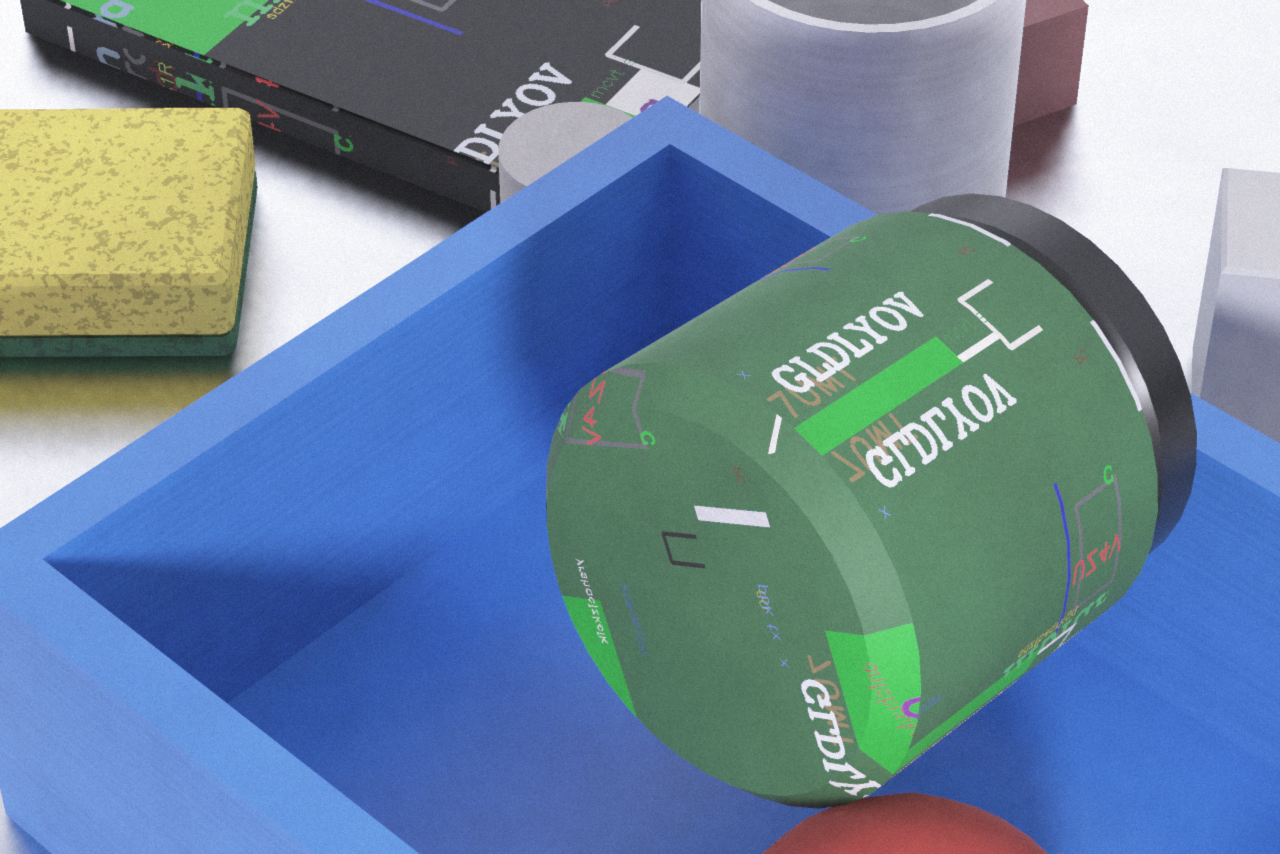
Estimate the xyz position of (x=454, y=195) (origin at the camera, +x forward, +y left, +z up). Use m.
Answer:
(0.775, 0.047, 0.059)

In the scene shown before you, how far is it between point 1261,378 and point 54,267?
0.922 feet

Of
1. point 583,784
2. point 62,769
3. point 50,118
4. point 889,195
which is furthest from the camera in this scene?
point 50,118

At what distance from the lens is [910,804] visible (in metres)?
0.539

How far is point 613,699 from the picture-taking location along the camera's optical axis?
649mm

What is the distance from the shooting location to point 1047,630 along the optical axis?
1.803 ft

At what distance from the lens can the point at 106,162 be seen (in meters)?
0.747

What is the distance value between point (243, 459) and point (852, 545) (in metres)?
0.153

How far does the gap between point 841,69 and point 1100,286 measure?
138 millimetres

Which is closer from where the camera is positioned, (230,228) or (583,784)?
(583,784)

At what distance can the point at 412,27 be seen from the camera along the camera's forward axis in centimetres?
80.4

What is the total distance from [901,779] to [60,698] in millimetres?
175

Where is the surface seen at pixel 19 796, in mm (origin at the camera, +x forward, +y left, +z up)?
(618, 126, -75)

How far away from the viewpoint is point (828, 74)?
686 millimetres

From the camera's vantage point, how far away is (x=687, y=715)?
1.835ft

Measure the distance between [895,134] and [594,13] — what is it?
13.9cm

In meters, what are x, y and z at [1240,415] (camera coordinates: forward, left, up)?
(0.695, -0.137, 0.003)

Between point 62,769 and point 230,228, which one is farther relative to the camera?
point 230,228

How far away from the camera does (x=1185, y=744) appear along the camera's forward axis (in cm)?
63.9

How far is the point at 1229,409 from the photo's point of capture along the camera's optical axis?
2.279 ft

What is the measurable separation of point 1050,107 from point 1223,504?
22.1 cm

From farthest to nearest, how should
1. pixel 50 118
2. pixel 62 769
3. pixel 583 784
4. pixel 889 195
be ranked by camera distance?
1. pixel 50 118
2. pixel 889 195
3. pixel 583 784
4. pixel 62 769
